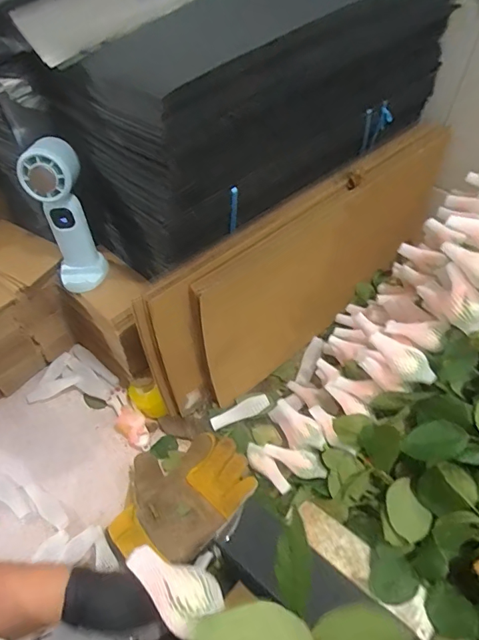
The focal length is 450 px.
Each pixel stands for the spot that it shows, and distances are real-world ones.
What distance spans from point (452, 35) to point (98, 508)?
86.7 cm

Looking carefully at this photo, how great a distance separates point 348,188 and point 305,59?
0.206 metres

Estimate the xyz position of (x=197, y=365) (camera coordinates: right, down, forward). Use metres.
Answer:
(-0.059, 0.065, 0.630)

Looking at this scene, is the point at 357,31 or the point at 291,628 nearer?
the point at 291,628

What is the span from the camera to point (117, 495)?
0.585 metres

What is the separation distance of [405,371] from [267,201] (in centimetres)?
28.5

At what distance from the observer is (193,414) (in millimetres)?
658

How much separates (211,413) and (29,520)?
28.0cm

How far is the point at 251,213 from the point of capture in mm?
624

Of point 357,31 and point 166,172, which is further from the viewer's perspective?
point 357,31

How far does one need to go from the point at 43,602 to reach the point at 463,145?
897 mm

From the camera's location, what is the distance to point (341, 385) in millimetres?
592

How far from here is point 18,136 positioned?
57.3cm

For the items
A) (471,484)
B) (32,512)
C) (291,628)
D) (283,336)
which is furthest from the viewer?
(283,336)

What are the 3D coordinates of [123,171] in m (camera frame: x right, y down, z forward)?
(-0.128, -0.161, 0.503)

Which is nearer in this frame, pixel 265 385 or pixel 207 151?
pixel 207 151

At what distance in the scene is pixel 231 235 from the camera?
58.7cm

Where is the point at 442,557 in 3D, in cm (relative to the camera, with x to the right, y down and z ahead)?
(21.3, 25.1, 47.6)

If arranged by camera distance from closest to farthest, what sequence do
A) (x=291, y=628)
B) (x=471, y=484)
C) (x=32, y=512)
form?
(x=291, y=628), (x=471, y=484), (x=32, y=512)

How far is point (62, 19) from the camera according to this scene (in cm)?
51.5

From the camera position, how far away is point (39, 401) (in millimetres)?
676

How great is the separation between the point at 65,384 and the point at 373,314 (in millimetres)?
471

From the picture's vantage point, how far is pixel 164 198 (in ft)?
1.560
